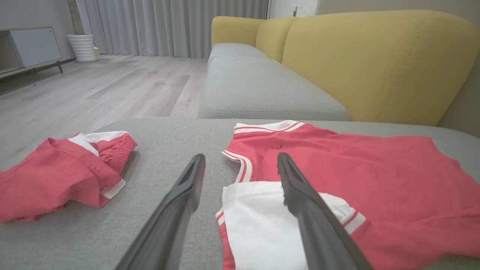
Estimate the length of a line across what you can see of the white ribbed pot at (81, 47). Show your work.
Actual size ≈ 27.6 cm
Opposite edges: (73, 49), (93, 45)
Size in pixels = √((93 − 73)² + (49 − 45)²) = 20 px
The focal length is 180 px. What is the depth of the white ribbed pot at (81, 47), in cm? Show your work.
Distance from the camera = focal length × actual size ÷ size in pixels = 180 × 27.6 ÷ 20 = 248.4 cm
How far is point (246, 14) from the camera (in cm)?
322.5
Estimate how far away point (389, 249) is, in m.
0.176
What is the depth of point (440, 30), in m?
0.490
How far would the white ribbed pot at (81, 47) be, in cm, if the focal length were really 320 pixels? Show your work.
Distance from the camera = focal length × actual size ÷ size in pixels = 320 × 27.6 ÷ 20 = 441.6 cm
